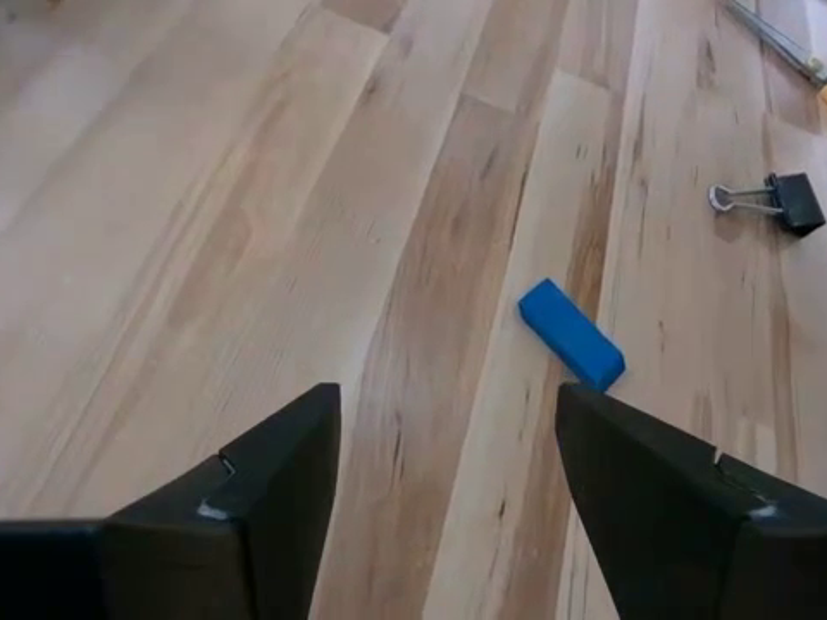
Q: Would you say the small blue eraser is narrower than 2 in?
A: yes
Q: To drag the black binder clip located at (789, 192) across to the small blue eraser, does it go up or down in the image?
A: down
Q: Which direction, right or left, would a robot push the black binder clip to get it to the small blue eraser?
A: left
